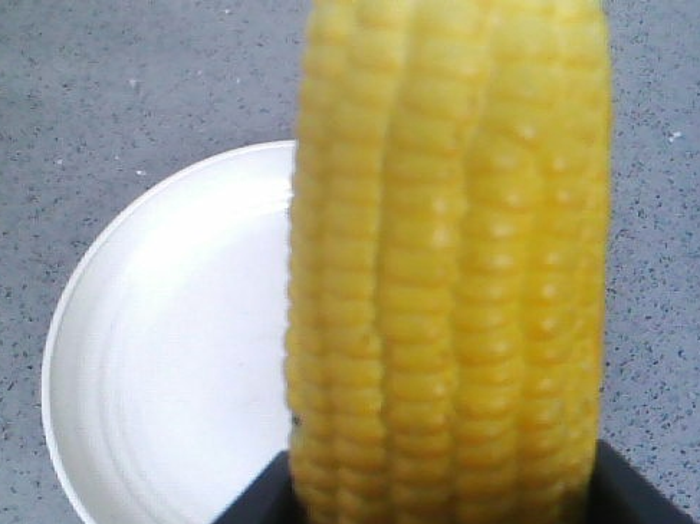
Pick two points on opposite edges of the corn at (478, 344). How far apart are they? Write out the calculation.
Real span ≈ 4.4 cm
Edge pixels: (286, 338), (601, 349)
Apparent span = √((601 − 286)² + (349 − 338)²) = 315 px
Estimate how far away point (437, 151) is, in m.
0.086
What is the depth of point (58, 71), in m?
0.375
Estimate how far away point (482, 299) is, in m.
0.089
